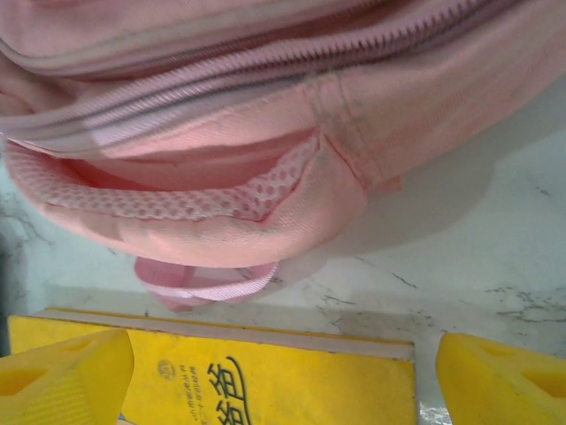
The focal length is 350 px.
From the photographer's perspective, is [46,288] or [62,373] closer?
[62,373]

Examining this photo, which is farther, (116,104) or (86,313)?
(86,313)

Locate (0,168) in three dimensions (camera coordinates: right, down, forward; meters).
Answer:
(-0.184, -0.030, 0.224)

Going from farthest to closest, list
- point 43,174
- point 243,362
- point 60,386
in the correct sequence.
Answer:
point 243,362 → point 43,174 → point 60,386

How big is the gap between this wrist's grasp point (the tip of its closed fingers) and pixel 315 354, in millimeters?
39

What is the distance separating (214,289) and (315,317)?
4.3cm

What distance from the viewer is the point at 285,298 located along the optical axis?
0.490ft

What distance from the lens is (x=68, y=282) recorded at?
202mm

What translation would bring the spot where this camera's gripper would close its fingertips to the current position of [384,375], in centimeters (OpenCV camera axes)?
(3.4, 1.8, 2.4)

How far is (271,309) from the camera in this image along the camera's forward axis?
15.2cm

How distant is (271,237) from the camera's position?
9.3cm

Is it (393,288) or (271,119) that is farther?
(393,288)

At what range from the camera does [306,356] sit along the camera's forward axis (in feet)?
0.42

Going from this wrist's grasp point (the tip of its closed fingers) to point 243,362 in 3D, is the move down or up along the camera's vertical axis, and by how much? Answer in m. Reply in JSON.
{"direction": "down", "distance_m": 0.023}

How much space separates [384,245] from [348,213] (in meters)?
0.04

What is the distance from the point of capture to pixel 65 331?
177 millimetres

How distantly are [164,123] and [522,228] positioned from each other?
118mm

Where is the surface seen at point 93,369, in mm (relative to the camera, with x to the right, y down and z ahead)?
(-43, 35, 77)

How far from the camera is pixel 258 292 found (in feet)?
0.51

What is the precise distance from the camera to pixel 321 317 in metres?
0.14

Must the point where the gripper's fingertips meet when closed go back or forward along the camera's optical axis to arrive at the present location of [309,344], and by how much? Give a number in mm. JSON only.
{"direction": "forward", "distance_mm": 39}

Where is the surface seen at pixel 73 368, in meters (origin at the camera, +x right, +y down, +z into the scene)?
(-0.043, 0.031, 0.071)

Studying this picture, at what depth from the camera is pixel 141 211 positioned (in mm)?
103

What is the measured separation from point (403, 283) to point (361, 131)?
6.8 centimetres

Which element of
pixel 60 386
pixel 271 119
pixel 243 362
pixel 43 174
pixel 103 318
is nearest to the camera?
pixel 60 386

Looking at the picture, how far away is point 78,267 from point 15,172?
0.10 m

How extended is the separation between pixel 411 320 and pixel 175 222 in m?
0.09
